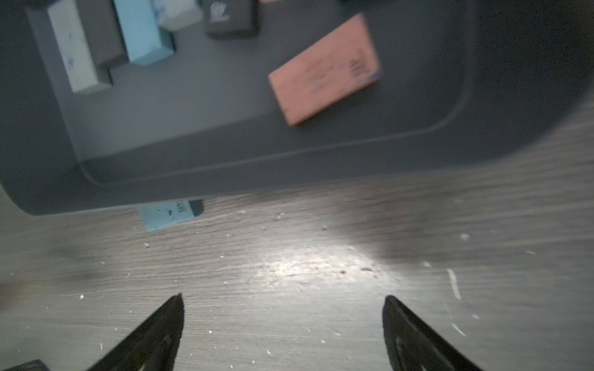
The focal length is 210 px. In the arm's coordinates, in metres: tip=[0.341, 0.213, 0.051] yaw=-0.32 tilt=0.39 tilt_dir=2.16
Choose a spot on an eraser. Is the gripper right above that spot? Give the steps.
Eraser: at (170, 214)
Going straight down, the gripper lands at: (307, 260)
Gap right in the image: about -0.090 m
Gap up in the image: about 0.023 m
Image right, in the arm's axes = (cos(yaw), sin(yaw)) = (cos(-0.32), sin(-0.32)) = (0.949, -0.315)
Image up, in the arm's axes = (-sin(yaw), cos(yaw)) = (0.315, 0.949)
Move = gap right * image right + gap up * image up = -0.090 * (0.949, -0.315) + 0.023 * (0.315, 0.949) = (-0.078, 0.050) m
Target = tip + move = (0.341, 0.213) + (-0.078, 0.050) = (0.263, 0.263) m
Length of the move = sqrt((-0.078)^2 + 0.050^2) = 0.093 m
Lined up (within 0.02 m)? 0.093 >= 0.02, so no
